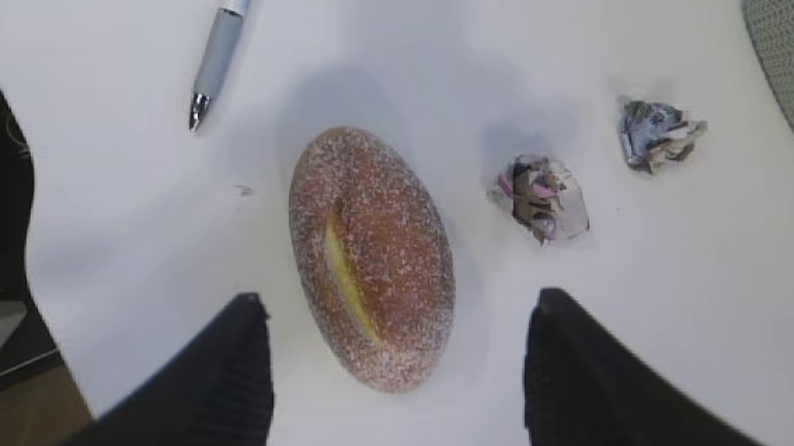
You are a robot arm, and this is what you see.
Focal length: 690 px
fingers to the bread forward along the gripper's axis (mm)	124
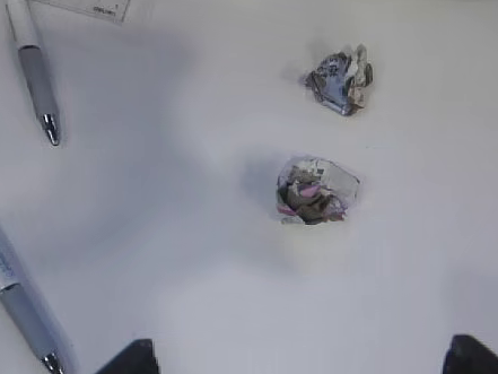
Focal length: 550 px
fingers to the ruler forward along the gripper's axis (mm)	253
